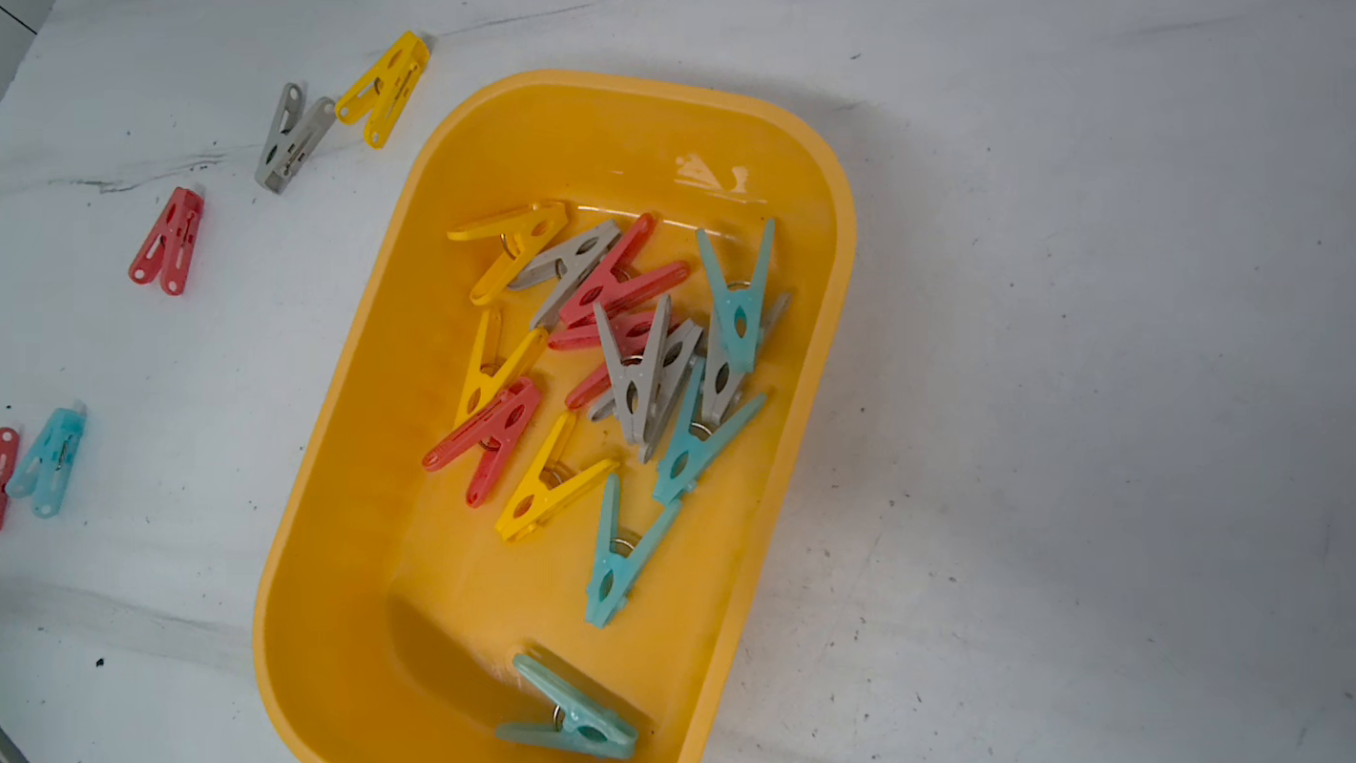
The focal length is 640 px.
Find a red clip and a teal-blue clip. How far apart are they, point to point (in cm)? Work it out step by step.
Red clip: pixel (174, 232), depth ≈ 35.6 cm
Teal-blue clip: pixel (41, 478), depth ≈ 35.3 cm
Gap across the image ≈ 14.6 cm
Depth gap = 35.6 - 35.3 = 0.3 cm
Straight-line distance = sqrt(gap across the image^2 + depth gap^2) = sqrt(14.6^2 + 0.3^2) = 14.6 cm
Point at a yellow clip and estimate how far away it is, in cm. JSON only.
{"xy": [385, 85], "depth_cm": 33.3}
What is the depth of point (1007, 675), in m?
0.22
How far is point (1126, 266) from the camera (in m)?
0.23
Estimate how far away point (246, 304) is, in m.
0.35
